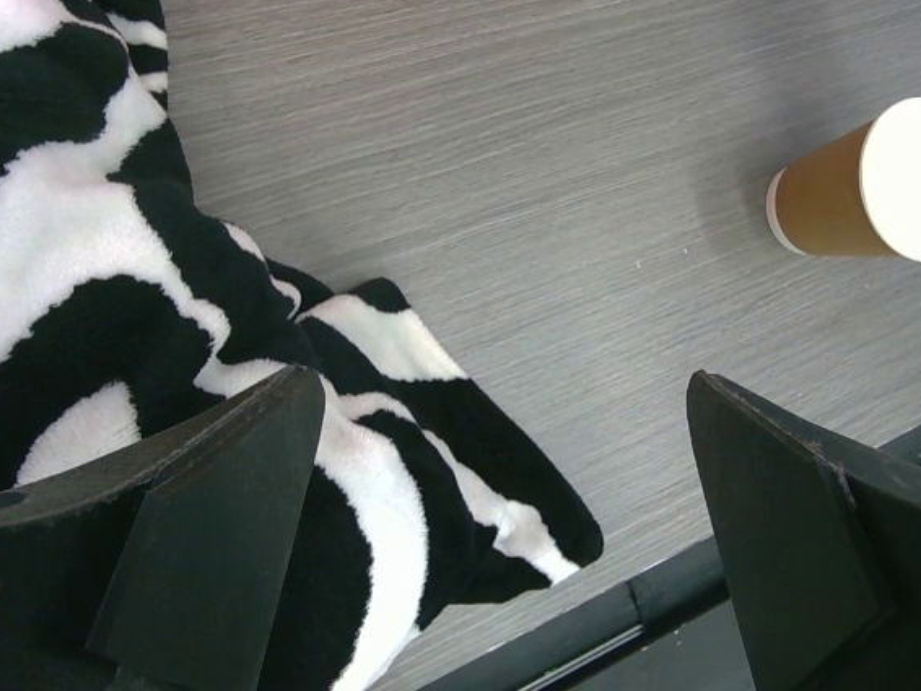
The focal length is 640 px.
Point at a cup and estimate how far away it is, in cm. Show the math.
Location: (897, 187)
Opposite edges: (846, 136), (918, 261)
Size in pixels = √((918 − 846)² + (261 − 136)²) = 144 px
Actual size ≈ 7.7 cm
Distance = focal length × actual size / size in pixels = 640 × 7.7 / 144 = 34.2 cm
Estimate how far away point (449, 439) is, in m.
0.336
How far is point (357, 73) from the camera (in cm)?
34.2
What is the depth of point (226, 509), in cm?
10.0
